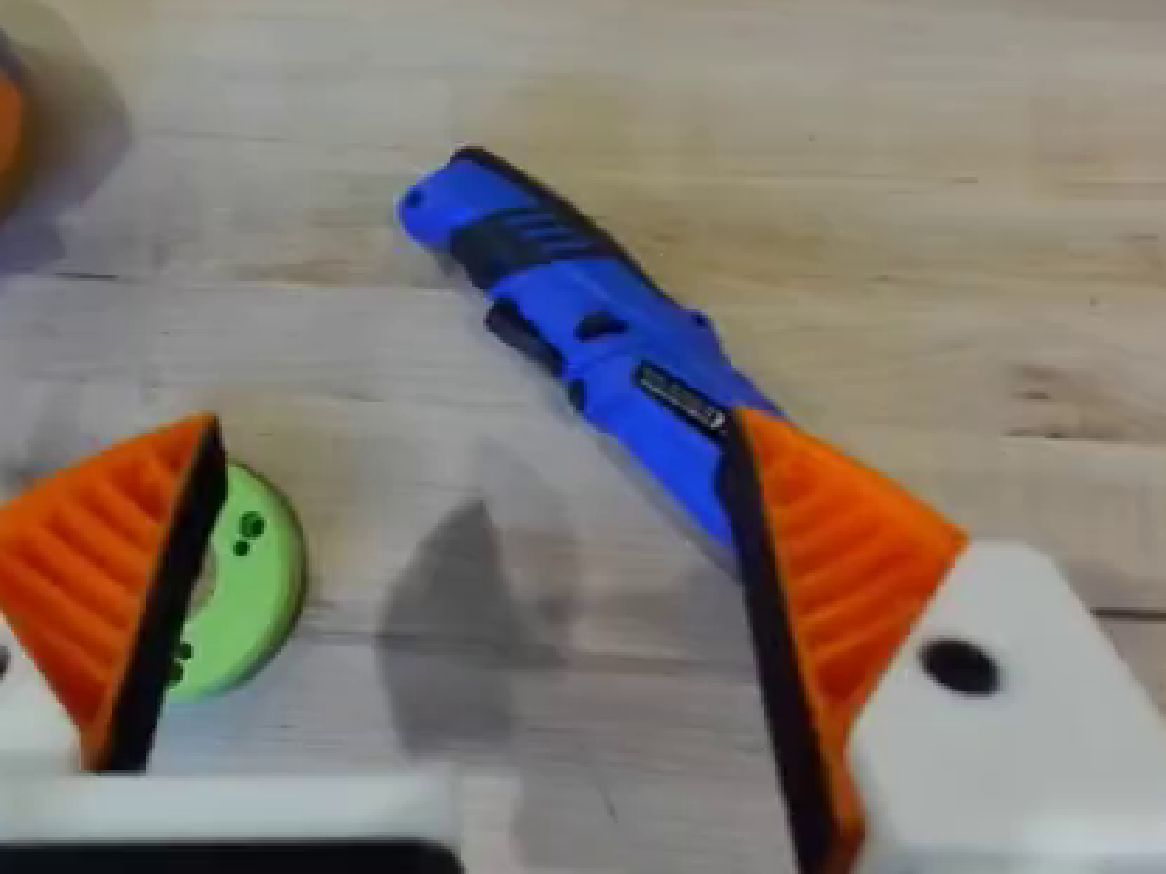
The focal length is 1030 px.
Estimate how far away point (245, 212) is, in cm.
41.9
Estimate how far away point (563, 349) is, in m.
0.354
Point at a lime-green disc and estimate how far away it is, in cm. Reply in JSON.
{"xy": [248, 605], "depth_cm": 35.9}
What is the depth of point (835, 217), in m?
0.388
